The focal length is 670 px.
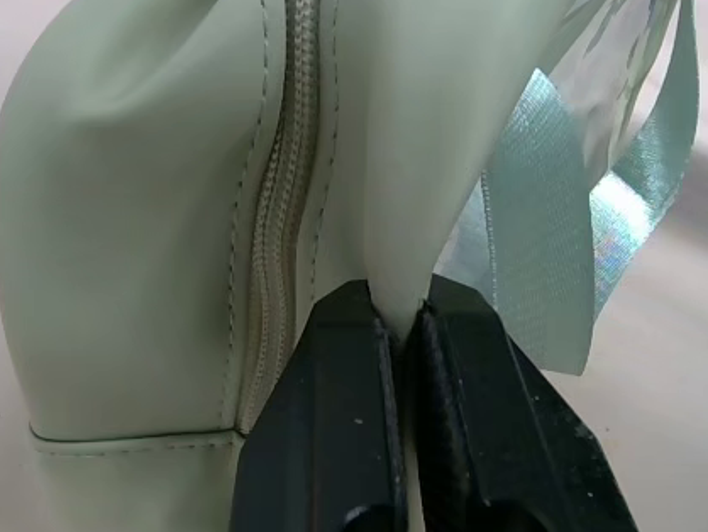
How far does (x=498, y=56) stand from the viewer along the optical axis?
0.289ft

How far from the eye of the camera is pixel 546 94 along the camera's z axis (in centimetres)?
10.9

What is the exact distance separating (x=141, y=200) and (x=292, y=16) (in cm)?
3.5

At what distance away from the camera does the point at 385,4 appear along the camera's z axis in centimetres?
8.9

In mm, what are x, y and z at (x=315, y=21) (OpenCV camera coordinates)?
(-5, -34, 92)

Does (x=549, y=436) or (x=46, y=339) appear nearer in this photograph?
(x=549, y=436)

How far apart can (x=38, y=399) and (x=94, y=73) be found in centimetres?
5.4

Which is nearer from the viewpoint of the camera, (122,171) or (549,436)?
(549,436)

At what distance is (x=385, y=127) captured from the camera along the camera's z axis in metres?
0.087

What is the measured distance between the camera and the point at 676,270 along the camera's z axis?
0.974ft

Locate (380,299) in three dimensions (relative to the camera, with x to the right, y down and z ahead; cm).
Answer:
(0.3, 0.4, 8.7)

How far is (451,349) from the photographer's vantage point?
0.072 m

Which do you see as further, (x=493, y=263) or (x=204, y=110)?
(x=493, y=263)

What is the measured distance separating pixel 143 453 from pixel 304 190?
0.054 m

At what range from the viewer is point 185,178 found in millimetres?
99

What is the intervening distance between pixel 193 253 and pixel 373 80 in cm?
3.9

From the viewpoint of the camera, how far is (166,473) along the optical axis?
0.117 meters

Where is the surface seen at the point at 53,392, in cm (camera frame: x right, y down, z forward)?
(-4.9, 2.1, 10.8)

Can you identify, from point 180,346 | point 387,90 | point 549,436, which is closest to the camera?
point 549,436

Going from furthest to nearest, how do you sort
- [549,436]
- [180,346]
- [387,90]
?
1. [180,346]
2. [387,90]
3. [549,436]

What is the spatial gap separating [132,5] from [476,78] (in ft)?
0.173

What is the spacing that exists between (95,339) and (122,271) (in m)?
0.012

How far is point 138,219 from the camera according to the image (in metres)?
0.100
